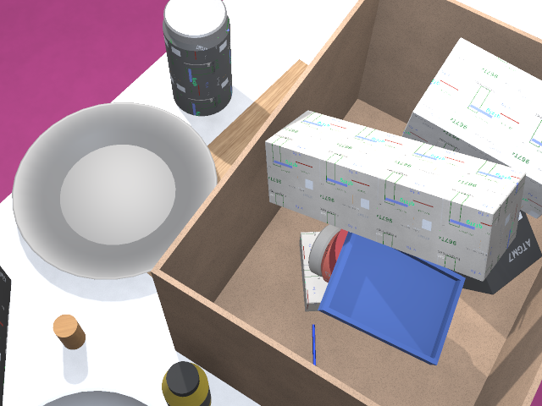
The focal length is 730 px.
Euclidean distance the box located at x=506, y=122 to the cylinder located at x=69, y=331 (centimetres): 47.8
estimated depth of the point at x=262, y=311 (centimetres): 79.6
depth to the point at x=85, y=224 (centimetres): 83.8
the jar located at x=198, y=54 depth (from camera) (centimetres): 80.6
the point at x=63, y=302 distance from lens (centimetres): 79.8
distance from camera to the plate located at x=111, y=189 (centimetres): 86.1
